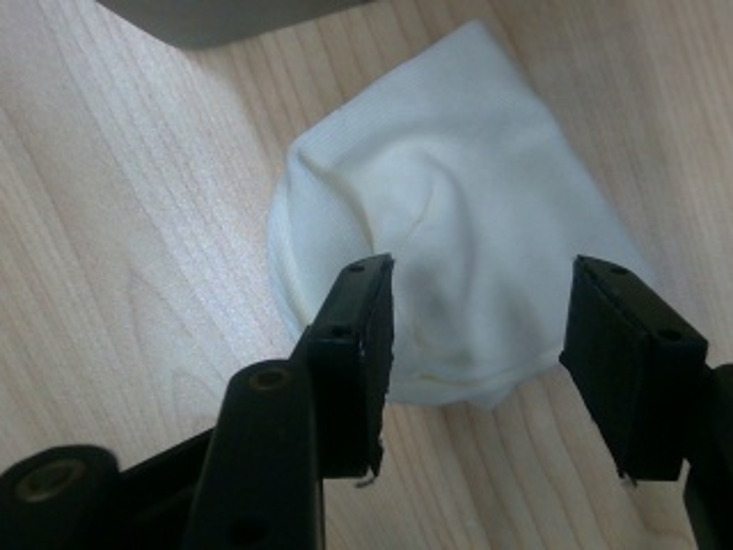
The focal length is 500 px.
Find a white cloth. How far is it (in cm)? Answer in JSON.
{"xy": [438, 177], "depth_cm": 12.4}
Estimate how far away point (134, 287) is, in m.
0.141
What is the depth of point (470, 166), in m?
0.128
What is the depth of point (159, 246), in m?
0.140
